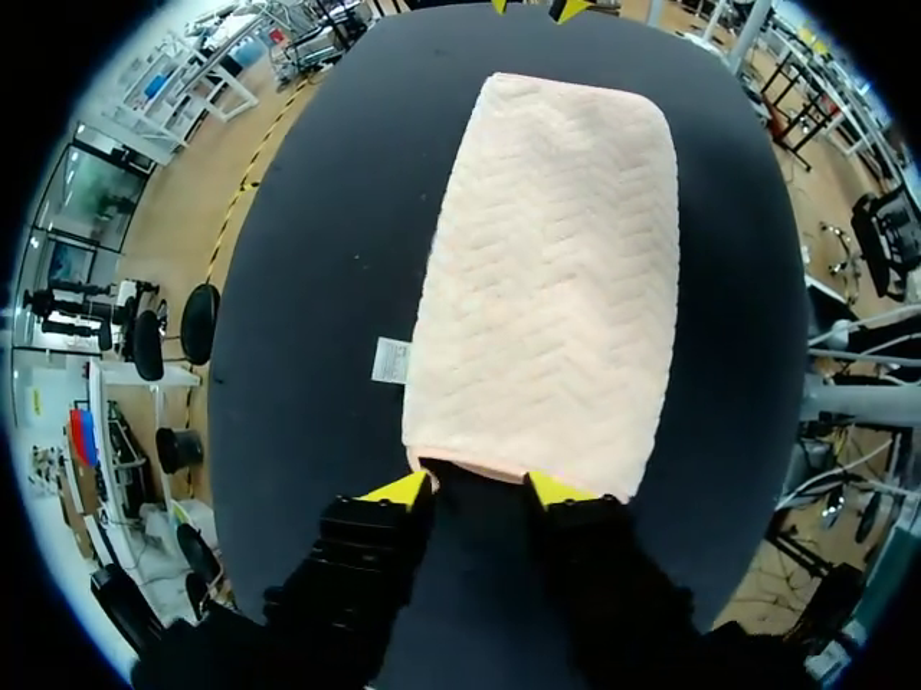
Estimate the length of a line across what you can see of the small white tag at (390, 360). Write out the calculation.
Actual span ≈ 3.0 cm
Endpoints: (388, 381), (393, 340)
Span in pixels = √((393 − 388)² + (381 − 340)²) = 41 px
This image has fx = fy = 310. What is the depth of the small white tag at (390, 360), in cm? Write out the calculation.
Depth = focal length × actual span ÷ span in pixels = 310 × 3.0 ÷ 41 = 22.7 cm
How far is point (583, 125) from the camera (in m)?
0.179
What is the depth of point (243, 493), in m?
0.250
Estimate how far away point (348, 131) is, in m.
0.257
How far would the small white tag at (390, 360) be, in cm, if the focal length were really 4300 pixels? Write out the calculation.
Depth = focal length × actual span ÷ span in pixels = 4300 × 3.0 ÷ 41 = 314.6 cm
